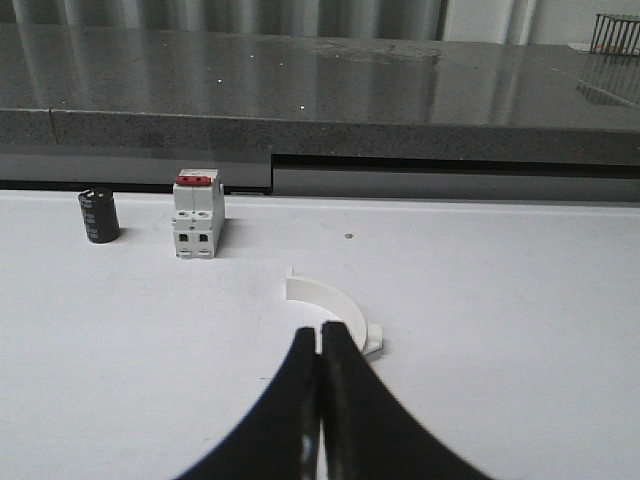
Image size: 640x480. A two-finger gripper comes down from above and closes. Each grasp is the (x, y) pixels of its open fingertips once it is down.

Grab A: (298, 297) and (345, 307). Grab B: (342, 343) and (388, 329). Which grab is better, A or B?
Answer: B

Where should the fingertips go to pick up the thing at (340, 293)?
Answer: [[316, 326], [367, 301]]

